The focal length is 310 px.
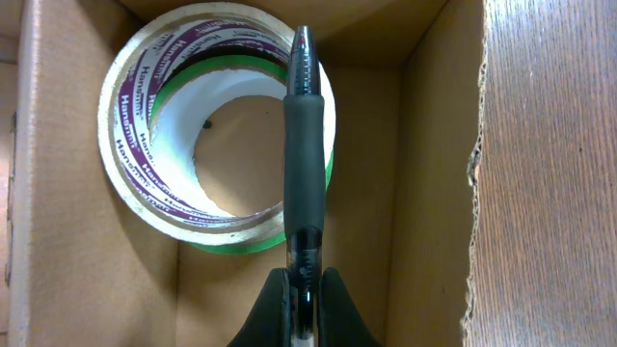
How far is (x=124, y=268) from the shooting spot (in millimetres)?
139

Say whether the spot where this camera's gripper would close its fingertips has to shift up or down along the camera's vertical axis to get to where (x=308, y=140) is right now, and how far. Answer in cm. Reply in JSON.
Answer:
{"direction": "up", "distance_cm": 4.3}

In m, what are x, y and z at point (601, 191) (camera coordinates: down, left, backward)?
(0.010, -0.170, -0.180)

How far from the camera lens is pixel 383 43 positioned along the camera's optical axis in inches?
5.99

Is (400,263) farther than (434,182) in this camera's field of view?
Yes

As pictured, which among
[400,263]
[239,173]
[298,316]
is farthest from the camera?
[239,173]

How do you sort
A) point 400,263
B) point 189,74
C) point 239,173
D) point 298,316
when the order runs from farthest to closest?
point 239,173 > point 400,263 > point 189,74 > point 298,316

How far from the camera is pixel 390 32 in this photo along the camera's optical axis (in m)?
0.14

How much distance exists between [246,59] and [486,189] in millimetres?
152

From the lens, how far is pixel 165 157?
152 mm

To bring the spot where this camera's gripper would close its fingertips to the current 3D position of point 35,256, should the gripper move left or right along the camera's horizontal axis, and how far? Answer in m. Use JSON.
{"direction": "left", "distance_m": 0.084}

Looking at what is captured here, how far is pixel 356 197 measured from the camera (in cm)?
18.7

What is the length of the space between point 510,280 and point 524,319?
0.03 m

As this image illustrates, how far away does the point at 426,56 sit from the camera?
0.448 ft

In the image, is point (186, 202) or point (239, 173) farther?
point (239, 173)

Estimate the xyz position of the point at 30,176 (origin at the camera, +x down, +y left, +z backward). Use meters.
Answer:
(0.001, 0.085, -0.094)

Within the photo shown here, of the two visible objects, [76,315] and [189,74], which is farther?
[189,74]

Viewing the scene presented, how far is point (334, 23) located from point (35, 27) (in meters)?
0.10

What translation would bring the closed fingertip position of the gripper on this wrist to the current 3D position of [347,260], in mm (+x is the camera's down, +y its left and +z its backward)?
(18, -24, -93)

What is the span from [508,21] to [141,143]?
0.682ft

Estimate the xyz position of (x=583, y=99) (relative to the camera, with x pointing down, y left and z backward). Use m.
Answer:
(-0.043, -0.159, -0.179)

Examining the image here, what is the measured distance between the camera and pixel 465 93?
0.310 feet

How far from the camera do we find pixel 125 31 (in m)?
0.13

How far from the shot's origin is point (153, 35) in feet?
0.39

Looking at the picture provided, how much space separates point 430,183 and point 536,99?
0.370ft

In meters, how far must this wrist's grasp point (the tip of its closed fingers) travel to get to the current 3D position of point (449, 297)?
0.05

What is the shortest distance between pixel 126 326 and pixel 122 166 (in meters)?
0.08
